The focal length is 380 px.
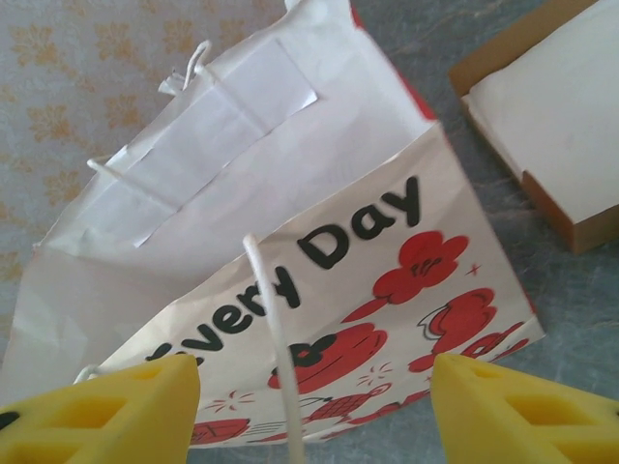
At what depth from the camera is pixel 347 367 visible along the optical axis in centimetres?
18.4

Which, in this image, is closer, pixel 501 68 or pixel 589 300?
pixel 589 300

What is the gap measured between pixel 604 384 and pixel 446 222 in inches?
8.97

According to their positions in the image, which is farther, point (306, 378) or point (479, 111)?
point (479, 111)

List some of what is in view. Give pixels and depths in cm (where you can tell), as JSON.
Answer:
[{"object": "white string handle", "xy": [276, 330]}, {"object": "printed bag", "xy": [368, 260], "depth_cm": 12.9}]

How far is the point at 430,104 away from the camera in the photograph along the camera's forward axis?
0.448 meters

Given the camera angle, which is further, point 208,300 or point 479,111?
point 479,111

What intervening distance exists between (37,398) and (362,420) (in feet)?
0.847

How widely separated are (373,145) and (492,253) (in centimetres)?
11.4

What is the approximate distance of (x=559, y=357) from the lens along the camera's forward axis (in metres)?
0.275

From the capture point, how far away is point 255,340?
142 millimetres

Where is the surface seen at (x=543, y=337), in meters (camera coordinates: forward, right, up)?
(0.285, 0.175, -0.083)

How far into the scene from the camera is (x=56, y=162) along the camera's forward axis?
53.4 cm

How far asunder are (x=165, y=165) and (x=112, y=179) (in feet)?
0.096

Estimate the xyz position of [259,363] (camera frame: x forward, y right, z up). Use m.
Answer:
(0.152, -0.022, -0.055)

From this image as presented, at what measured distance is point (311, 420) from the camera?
0.750 feet

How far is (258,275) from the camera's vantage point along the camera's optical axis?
0.100m

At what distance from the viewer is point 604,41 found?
337 mm
